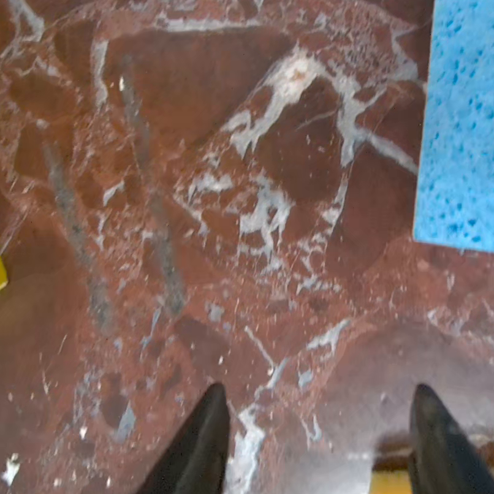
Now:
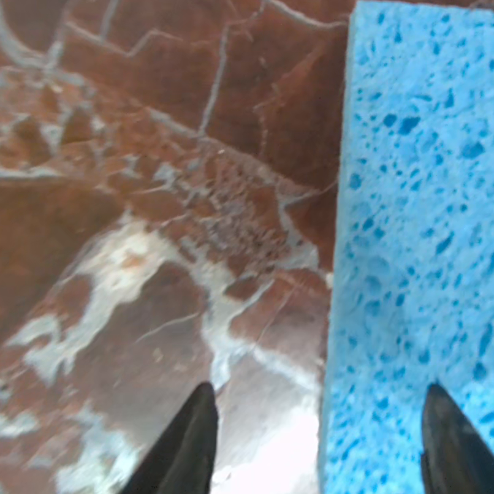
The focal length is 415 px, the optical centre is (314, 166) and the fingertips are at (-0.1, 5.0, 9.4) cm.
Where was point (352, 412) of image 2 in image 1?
[436, 153]
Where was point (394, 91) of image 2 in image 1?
out of view
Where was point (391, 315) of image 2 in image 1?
[465, 84]
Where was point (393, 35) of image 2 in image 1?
out of view
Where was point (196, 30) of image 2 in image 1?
out of view
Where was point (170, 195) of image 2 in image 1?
[323, 33]
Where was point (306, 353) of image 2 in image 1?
[406, 140]
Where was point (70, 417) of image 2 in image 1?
[251, 180]
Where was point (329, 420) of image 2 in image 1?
[420, 160]
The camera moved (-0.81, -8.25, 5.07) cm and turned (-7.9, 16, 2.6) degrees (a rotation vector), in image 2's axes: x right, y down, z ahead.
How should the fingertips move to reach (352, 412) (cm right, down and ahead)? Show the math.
Same point in image 1: (436, 153)
Lens distortion: small
Without the rotation = (436, 153) rotated by (7.9, -16, -2.6) degrees = (316, 94)
Parallax in y = 94 - 412 = -318 px
Pixels from centre = 94 - 166 = -72 px
Depth = (focal length * move down - pixels from centre * move ahead) / parallax = (415 * (-8.25) - (-72) * 5.07) / (-318) = (-3423.75 - (-365.04)) / (-318) = -3058.71 / (-318) = 9.6 cm
Right of the camera: about 0.9 cm
Down from the camera: about 5.3 cm
Offset = (right, down, depth) - fingertips = (0.9, 5.3, 9.6) - (-0.1, 5.0, 9.4) = (1.0, 0.3, 0.2) cm
Would closing now pinch that exact spot? yes
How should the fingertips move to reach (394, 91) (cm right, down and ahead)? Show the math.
Same point in image 1: out of view, so can't triangulate
Depth by eye: about 9.3 cm
Right of the camera = (x - centre x) * depth / focal length = (394 - 314) * 9.3 / 415 = 1.8 cm
Down from the camera = (y - centre y) * depth / focal length = (91 - 166) * 9.3 / 415 = -1.7 cm
Offset = (right, down, depth) - fingertips = (1.8, -1.7, 9.3) - (-0.1, 5.0, 9.4) = (1.9, -6.7, -0.1) cm
Would closing now pinch that exact spot? no
